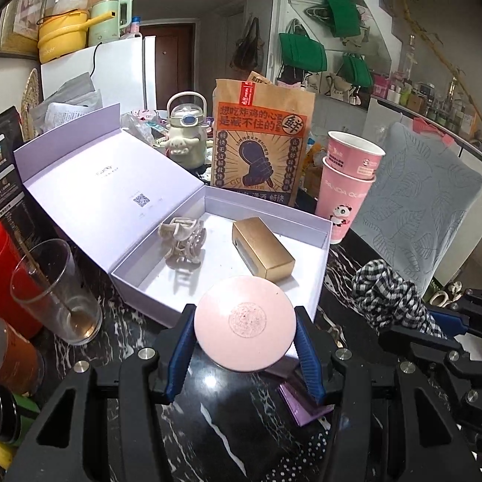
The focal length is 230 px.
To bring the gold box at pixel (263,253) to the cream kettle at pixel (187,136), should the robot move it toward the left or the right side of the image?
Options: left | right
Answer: left
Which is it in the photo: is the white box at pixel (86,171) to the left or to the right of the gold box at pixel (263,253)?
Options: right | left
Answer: left
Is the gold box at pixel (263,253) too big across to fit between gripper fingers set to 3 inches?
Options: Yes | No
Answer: No
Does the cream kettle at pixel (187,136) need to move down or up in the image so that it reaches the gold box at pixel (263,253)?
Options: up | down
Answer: down
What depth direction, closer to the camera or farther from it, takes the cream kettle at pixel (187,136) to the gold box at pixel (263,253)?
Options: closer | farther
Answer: closer
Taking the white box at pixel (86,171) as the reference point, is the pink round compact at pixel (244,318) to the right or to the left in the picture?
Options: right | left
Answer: right
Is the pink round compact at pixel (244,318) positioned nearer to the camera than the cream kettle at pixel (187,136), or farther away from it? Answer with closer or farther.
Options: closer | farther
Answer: closer
